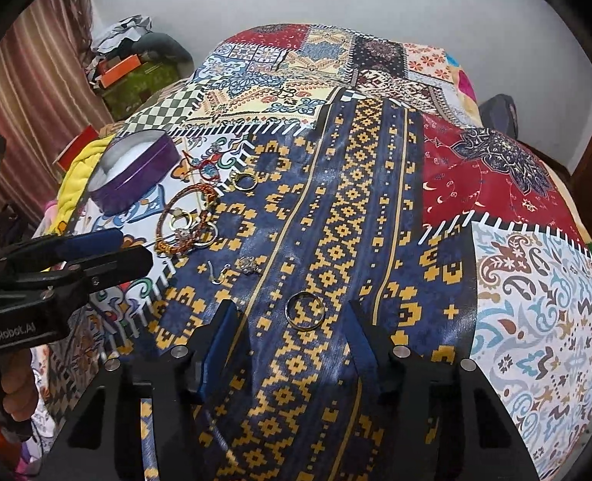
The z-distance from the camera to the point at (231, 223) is 0.160 m.
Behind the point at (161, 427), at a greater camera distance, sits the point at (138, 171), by 0.135 m.
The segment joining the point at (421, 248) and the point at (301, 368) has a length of 0.092 m.
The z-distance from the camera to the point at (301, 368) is 0.107 m.
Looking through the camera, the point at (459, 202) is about 0.121 m away.
